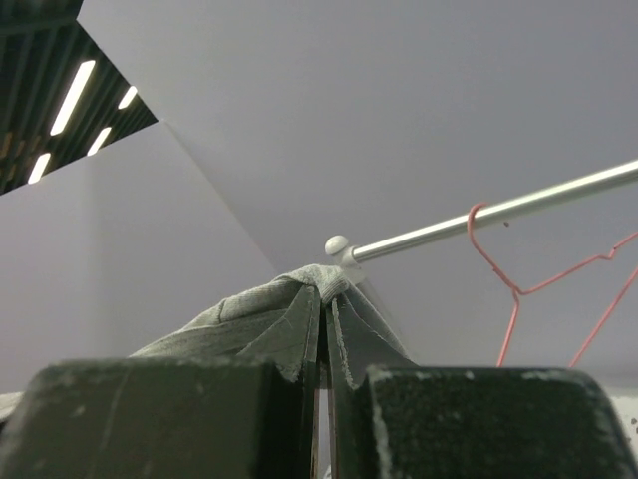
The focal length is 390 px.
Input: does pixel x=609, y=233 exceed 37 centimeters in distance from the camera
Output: Yes.
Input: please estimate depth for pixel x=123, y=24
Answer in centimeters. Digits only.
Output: 84.2
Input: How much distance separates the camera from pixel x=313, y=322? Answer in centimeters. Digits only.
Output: 10.3
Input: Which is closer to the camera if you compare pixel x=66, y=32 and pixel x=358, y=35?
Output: pixel x=358, y=35
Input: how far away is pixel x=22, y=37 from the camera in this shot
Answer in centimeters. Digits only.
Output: 339.9
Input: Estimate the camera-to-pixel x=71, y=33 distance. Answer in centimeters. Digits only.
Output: 361.2
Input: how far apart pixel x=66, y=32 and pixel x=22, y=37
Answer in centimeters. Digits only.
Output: 35.3
